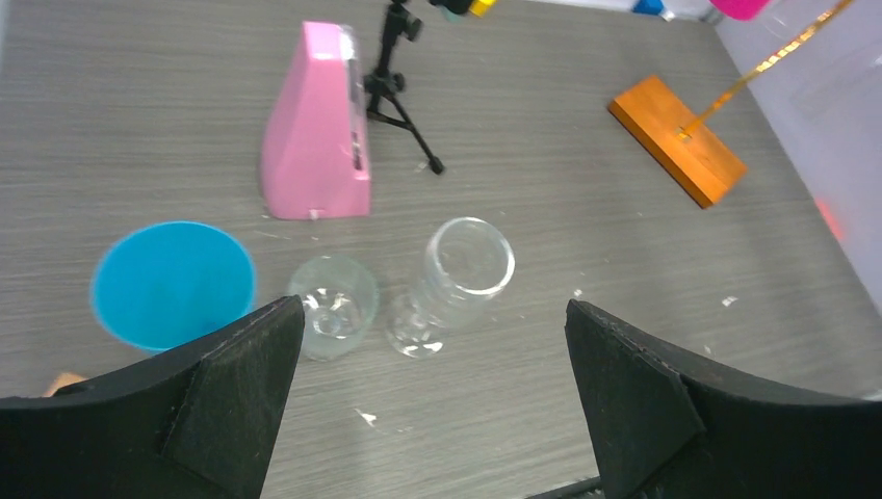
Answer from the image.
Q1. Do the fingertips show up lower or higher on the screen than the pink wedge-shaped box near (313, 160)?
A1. lower

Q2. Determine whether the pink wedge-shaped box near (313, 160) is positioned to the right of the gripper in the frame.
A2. no

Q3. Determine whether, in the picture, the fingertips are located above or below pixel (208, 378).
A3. above

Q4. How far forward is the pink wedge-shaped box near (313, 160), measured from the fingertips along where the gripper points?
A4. 0.242 meters

